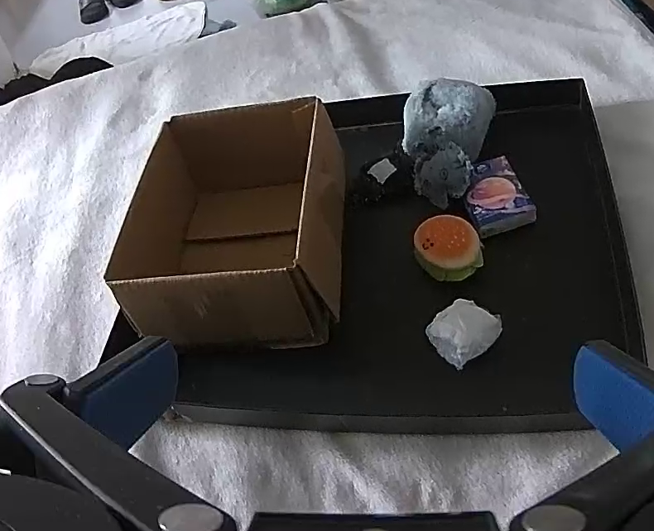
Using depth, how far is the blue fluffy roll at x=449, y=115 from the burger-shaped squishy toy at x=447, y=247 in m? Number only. 0.126
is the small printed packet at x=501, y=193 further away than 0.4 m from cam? yes
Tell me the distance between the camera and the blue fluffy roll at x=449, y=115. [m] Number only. 0.509
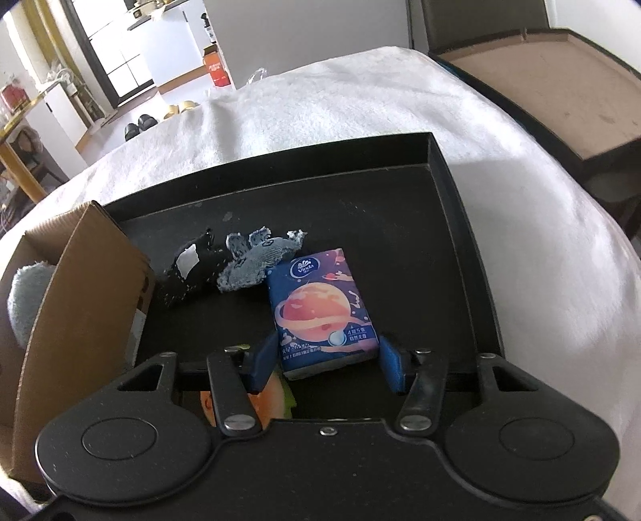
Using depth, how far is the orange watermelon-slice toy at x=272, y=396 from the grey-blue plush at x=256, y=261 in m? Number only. 0.089
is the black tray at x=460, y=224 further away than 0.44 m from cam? no
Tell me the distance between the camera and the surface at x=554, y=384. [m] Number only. 0.123
